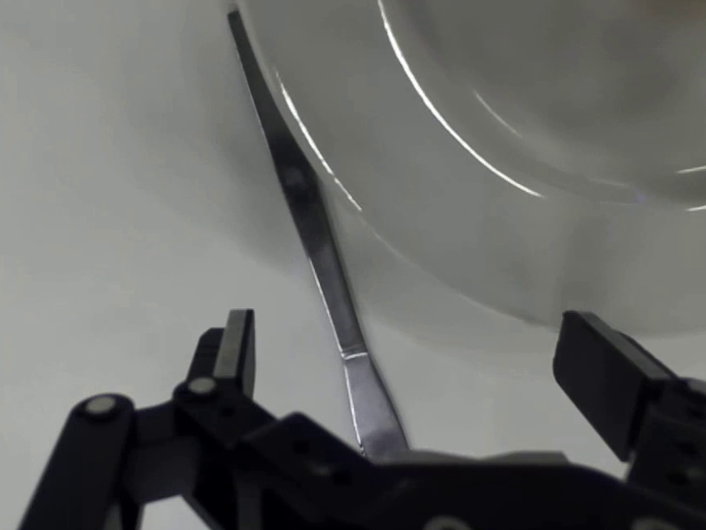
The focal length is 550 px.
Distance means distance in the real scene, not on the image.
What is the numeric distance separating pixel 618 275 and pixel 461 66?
0.081 metres

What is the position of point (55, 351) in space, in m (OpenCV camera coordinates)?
(-0.097, 0.028, 0.172)

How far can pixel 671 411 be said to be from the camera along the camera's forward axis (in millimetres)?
112

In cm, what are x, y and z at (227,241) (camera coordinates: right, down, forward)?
(-4.0, -0.7, 17.0)

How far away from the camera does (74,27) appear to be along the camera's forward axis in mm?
141

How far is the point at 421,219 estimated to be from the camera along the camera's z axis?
156 millimetres

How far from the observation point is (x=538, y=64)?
162 millimetres

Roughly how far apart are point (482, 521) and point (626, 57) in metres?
0.142

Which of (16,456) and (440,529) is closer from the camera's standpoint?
(440,529)

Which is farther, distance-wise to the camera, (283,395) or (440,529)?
(283,395)

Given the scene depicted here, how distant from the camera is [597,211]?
6.97 inches

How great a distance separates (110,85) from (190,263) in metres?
0.057

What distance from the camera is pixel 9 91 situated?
5.65 inches

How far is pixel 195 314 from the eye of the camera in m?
0.177

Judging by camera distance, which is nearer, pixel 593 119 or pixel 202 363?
pixel 202 363

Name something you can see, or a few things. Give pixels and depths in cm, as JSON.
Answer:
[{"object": "knife", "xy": [314, 221], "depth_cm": 17.3}, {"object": "plate", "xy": [431, 221], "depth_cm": 15.7}]

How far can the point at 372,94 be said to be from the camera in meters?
0.144

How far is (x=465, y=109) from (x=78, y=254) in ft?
0.402
